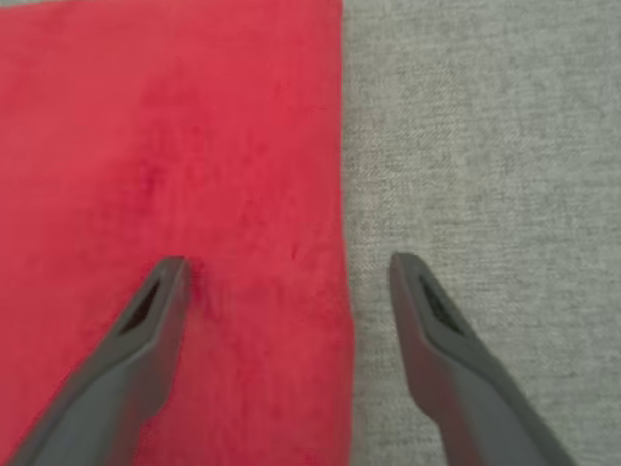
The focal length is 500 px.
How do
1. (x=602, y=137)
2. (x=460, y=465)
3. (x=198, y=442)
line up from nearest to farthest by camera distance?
(x=460, y=465), (x=198, y=442), (x=602, y=137)

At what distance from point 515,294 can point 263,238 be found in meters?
0.058

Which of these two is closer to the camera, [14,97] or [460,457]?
[460,457]

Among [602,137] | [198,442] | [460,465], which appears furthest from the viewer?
[602,137]

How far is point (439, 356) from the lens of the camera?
3.33 inches

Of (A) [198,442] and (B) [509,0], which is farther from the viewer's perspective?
(B) [509,0]

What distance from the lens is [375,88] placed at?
0.133 meters

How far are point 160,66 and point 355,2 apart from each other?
0.059 m

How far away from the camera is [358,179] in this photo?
125 mm

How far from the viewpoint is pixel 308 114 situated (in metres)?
0.122

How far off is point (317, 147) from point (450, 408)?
65 mm

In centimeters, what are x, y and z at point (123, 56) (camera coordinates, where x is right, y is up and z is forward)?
(-5.2, 4.9, 13.2)

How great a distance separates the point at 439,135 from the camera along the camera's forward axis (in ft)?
0.417

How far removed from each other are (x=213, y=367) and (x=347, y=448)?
3.3 cm

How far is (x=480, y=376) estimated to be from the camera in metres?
0.080

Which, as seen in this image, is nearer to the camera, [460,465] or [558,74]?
[460,465]

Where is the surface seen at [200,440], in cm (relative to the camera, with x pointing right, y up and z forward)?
(-2.3, -4.3, 10.0)

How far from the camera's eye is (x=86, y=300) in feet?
0.366

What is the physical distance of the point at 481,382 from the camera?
79mm

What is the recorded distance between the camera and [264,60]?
0.126 m

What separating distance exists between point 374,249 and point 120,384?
67 millimetres

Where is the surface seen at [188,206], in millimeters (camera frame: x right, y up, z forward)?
(-29, 6, 117)

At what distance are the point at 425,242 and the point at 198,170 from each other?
0.187 ft
